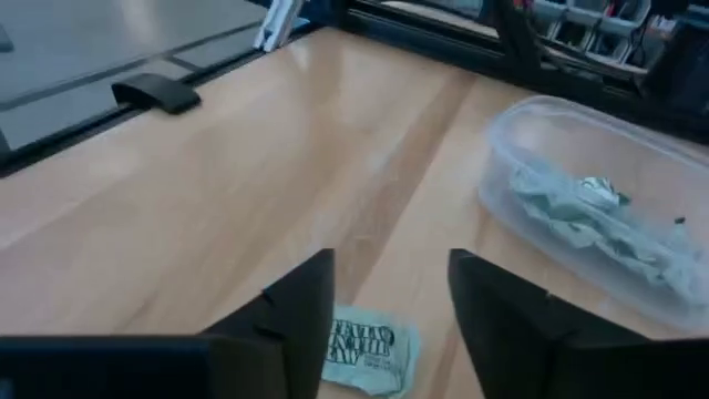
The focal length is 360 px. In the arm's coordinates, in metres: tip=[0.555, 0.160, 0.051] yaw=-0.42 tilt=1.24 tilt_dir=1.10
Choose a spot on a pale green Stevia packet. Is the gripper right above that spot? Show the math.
Pale green Stevia packet: at (372, 344)
Going straight down, the gripper lands at: (365, 345)
Gap right in the picture ≈ 0.003 m
Gap up in the picture ≈ 0.001 m
Picture right, in the arm's axes = (cos(yaw), sin(yaw)) = (cos(-0.42), sin(-0.42)) = (0.913, -0.408)
Picture up, in the arm's axes = (-sin(yaw), cos(yaw)) = (0.408, 0.913)
Move = gap right × picture right + gap up × picture up = 0.003 × (0.913, -0.408) + 0.001 × (0.408, 0.913) = (0.003, 0.000) m
New position = tip + move = (0.555, 0.160) + (0.003, 0.000) = (0.558, 0.160) m
Distance to move = √(0.003² + 0.000²) = 0.003 m
Lined up (within 0.02 m)? 0.003 < 0.02, so yes
